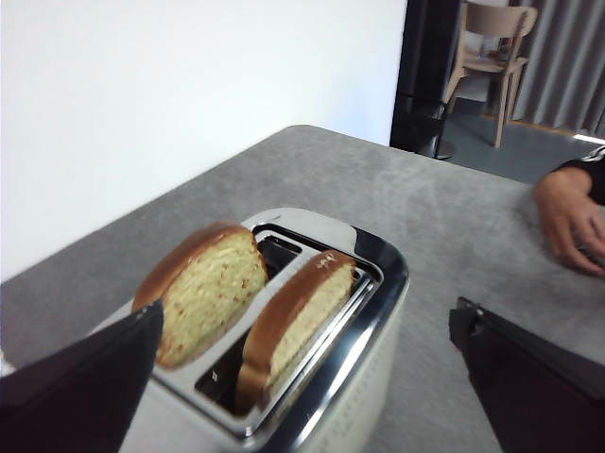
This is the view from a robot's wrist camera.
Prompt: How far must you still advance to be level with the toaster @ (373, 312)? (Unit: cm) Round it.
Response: 14

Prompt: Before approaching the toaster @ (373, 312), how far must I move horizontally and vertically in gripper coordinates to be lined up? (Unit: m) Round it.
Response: 0.04 right, 0.09 down

